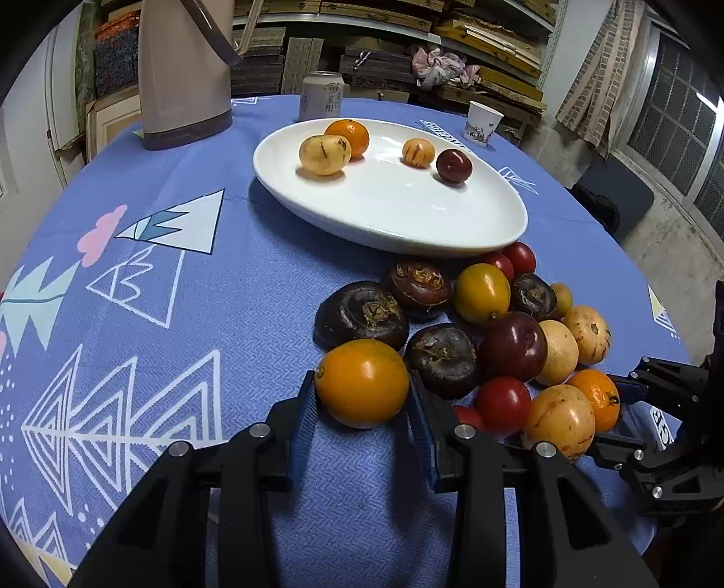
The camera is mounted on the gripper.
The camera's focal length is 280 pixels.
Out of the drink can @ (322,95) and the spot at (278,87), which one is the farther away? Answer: I think the spot at (278,87).
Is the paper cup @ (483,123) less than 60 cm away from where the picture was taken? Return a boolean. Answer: true
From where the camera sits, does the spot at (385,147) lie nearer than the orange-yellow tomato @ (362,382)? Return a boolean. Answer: false
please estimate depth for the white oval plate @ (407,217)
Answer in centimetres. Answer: 21.7 cm.
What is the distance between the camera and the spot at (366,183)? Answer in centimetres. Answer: It's about 24.2 cm away.
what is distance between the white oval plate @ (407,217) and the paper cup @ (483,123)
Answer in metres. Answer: ~0.401 m
